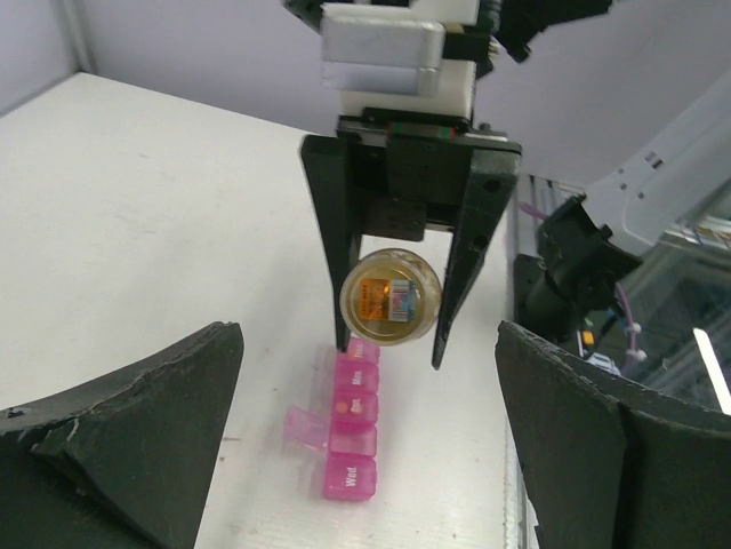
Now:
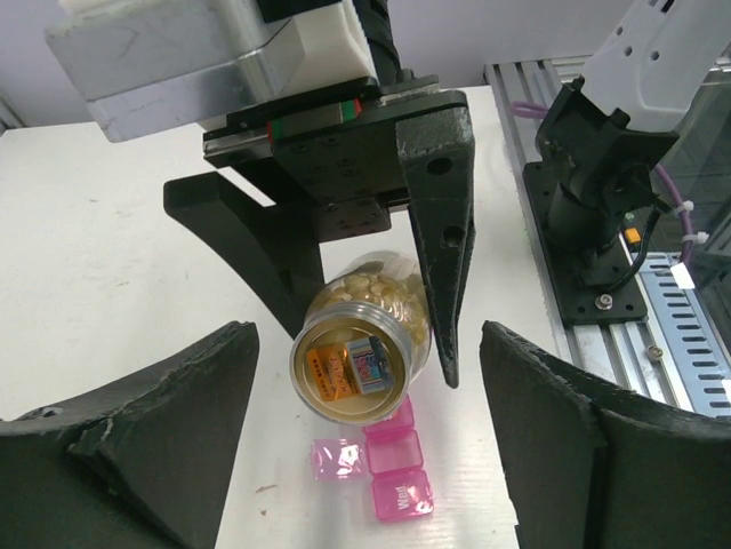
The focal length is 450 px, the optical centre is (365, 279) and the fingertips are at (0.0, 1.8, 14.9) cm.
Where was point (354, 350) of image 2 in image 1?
[396, 286]
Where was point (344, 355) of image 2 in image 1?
[387, 288]
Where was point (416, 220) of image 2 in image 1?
[459, 222]
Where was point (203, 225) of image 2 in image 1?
[318, 173]
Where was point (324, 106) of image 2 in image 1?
[431, 125]
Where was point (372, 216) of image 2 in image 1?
[416, 223]
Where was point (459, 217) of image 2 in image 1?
[489, 230]
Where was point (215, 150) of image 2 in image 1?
[345, 128]
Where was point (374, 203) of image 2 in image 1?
[424, 210]
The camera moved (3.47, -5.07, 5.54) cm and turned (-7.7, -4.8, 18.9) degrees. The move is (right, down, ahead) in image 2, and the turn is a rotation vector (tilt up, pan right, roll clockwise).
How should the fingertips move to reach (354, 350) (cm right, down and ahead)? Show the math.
Same point in image 1: (396, 286)
Lens distortion: small
Corrected for the turn = (396, 286) rotated by (7.7, 4.8, -18.9) degrees = (425, 209)
Disparity in y = 209 - 350 = -141 px
Pixels from centre = 209 - 279 = -70 px
Depth = (focal length × move down - pixels from centre × move ahead) / disparity = (450 × (-5.07) - (-70) × 5.54) / (-141) = (-2281.5 - (-387.8)) / (-141) = -1893.7 / (-141) = 13.4 cm
Right of the camera = (x - centre x) × depth / focal length = (354 - 365) × 13.4 / 450 = -0.3 cm
Down from the camera = (y - centre y) × depth / focal length = (350 - 279) × 13.4 / 450 = 2.1 cm
Offset = (right, down, depth) - fingertips = (-0.3, 2.1, 13.4) - (0.0, 1.8, 14.9) = (-0.3, 0.3, -1.5) cm
Between the fingers? yes
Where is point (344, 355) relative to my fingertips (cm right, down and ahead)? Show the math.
Same point in image 1: (387, 288)
Lens distortion: small
Corrected for the turn = (387, 288) rotated by (7.7, 4.8, -18.9) degrees = (416, 214)
Disparity in y = 214 - 355 = -141 px
Pixels from centre = 214 - 279 = -65 px
Depth = (focal length × move down - pixels from centre × move ahead) / disparity = (450 × (-5.07) - (-65) × 5.54) / (-141) = (-2281.5 - (-360.1)) / (-141) = -1921.4 / (-141) = 13.6 cm
Right of the camera = (x - centre x) × depth / focal length = (344 - 365) × 13.6 / 450 = -0.6 cm
Down from the camera = (y - centre y) × depth / focal length = (355 - 279) × 13.6 / 450 = 2.3 cm
Offset = (right, down, depth) - fingertips = (-0.6, 2.3, 13.6) - (0.0, 1.8, 14.9) = (-0.6, 0.5, -1.3) cm
Between the fingers? yes
